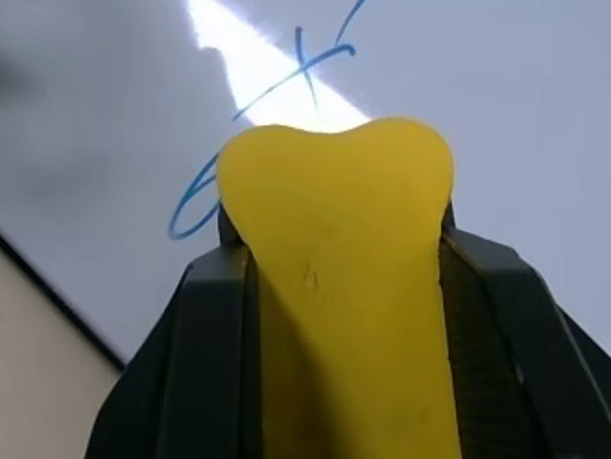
Depth reading at the eraser at pixel column 342, row 308 in centimeters? Number only.
Answer:
9.7
distance camera the drawings at pixel column 305, row 69
[centimeters] Number only.
Answer:
22.5
What's the spatial distance between the point at column 567, row 369 and the drawings at pixel column 305, row 69 in centimeters? Number only.
Answer:
16.9
